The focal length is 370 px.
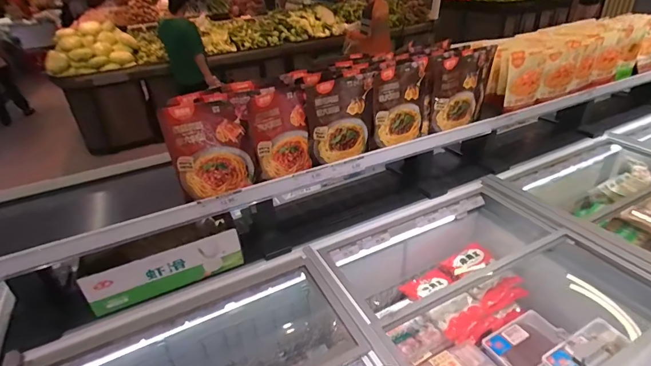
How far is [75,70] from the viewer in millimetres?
2384

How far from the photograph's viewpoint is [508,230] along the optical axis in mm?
1385

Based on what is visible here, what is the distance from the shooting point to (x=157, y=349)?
90.8cm

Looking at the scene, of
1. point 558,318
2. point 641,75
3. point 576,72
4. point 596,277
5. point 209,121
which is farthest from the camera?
point 641,75

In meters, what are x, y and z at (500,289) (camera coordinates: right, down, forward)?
(0.549, 0.332, 1.150)

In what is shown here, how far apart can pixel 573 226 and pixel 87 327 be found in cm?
134.7

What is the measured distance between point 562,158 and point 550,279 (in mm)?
552

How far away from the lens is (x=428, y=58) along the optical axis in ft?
3.386

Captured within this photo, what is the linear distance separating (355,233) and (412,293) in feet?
0.967

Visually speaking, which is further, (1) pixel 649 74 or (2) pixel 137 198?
(1) pixel 649 74

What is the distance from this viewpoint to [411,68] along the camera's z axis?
0.980 m

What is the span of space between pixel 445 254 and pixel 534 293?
0.304 meters

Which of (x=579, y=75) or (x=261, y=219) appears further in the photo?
(x=579, y=75)

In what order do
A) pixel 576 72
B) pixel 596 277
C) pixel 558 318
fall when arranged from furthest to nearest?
pixel 576 72, pixel 558 318, pixel 596 277

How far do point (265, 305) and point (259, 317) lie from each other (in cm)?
4.1

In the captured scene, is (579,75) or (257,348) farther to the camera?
(579,75)

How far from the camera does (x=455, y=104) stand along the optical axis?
3.466 ft

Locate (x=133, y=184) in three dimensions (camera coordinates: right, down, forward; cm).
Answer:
(-54.5, 0.4, 104.2)

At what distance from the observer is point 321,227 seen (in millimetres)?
1181

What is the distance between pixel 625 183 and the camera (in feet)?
5.225

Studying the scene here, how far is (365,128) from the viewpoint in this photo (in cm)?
97.5

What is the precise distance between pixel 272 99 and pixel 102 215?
25.37 inches

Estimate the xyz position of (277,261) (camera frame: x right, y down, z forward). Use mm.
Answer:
(-133, 216, 1009)
